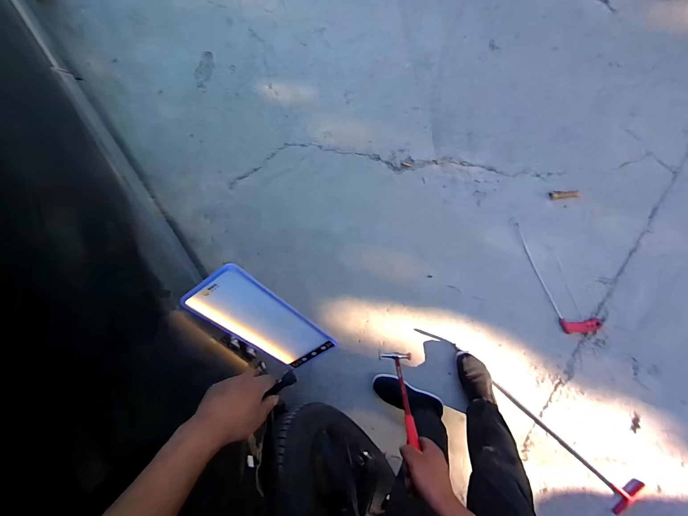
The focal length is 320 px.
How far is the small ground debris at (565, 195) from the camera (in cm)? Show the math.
Edges: (548, 196), (579, 195)
Physical size ~ 10.6 cm
Apparent size = sqrt((579 - 548)**2 + (196 - 195)**2) = 31 px
Depth = focal length * physical size / apparent size = 320 * 10.6 / 31 = 109.4 cm
